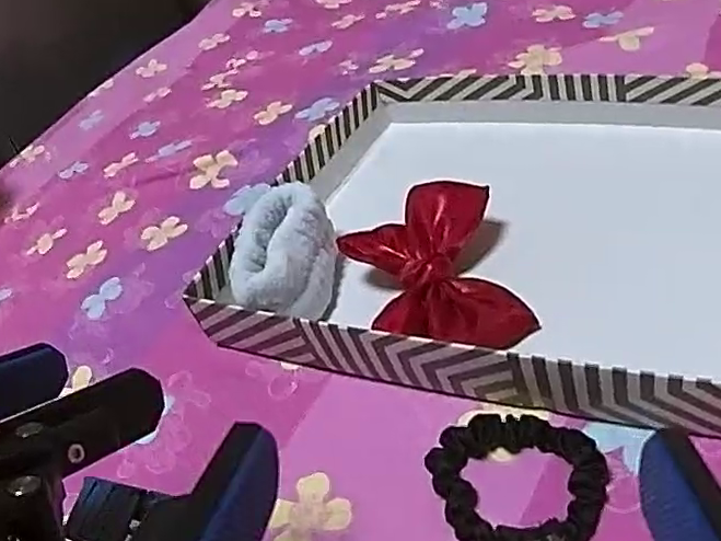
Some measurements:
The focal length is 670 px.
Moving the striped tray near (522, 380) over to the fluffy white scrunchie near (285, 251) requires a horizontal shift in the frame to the left.
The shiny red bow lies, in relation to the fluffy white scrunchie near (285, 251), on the right side of it in the image.
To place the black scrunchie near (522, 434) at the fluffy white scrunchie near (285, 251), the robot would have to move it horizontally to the left in the image.
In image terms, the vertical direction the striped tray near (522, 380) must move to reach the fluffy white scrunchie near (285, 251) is up.
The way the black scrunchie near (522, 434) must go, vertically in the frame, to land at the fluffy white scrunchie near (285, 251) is up.
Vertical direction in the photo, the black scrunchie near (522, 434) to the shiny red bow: up.
